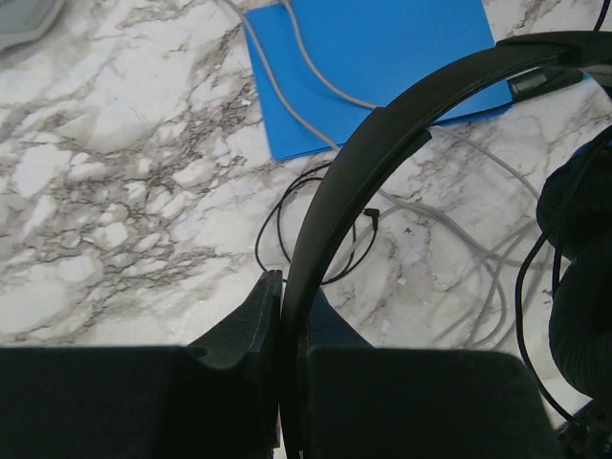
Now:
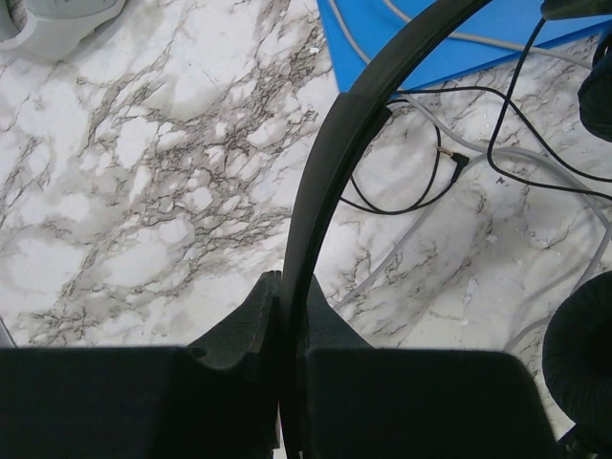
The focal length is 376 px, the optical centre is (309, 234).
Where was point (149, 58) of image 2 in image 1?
[69, 87]
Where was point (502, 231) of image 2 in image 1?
[410, 275]
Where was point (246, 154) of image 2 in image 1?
[170, 192]
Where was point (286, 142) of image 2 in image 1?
[213, 184]
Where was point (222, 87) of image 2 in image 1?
[149, 124]
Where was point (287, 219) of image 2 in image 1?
[210, 258]
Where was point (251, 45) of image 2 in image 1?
[184, 90]
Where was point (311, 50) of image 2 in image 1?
[243, 102]
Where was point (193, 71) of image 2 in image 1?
[119, 105]
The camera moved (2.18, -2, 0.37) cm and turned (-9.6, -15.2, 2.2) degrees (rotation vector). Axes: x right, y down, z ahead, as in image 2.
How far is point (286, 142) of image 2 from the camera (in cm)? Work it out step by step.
Match in image 1: (213, 184)
Lens distortion: small
Without the rotation = (213, 184) rotated by (9.6, 15.2, -2.2) degrees = (310, 122)
Shift in x = 310 - 286 = 24 px
Pixels from centre = 310 - 309 = 1 px
Depth = (focal length * move right - pixels from centre * move ahead) / shift = (376 * 2.18 - 1 * 0.37) / 24 = (819.68 - 0.37) / 24 = 819.31 / 24 = 34.1 cm
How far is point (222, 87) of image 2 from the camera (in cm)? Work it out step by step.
Match in image 1: (149, 124)
Lens distortion: small
Without the rotation = (149, 124) rotated by (9.6, 15.2, -2.2) degrees = (246, 67)
Shift in x = 246 - 222 = 24 px
Pixels from centre = 246 - 309 = -63 px
Depth = (focal length * move right - pixels from centre * move ahead) / shift = (376 * 2.18 - (-63) * 0.37) / 24 = (819.68 - (-23.31)) / 24 = 842.99 / 24 = 35.1 cm
